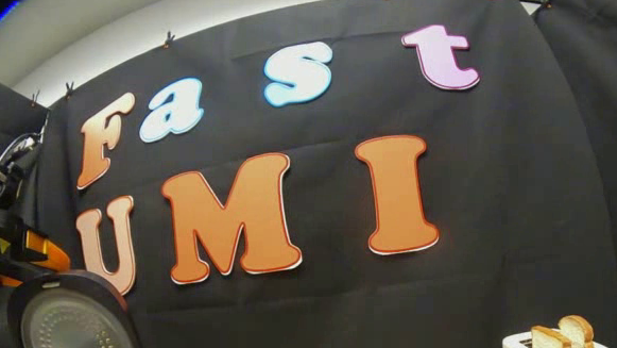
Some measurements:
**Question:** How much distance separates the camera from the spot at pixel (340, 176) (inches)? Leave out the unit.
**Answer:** 31.3

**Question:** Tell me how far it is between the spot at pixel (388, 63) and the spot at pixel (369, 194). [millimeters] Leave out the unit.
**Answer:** 418

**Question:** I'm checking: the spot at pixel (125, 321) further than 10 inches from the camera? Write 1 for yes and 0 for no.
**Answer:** 1

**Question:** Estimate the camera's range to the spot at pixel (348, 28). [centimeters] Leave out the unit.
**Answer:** 94.5

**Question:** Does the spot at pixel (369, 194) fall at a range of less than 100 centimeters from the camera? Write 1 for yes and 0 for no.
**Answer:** 1

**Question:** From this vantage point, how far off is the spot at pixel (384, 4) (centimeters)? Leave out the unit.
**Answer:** 96.5

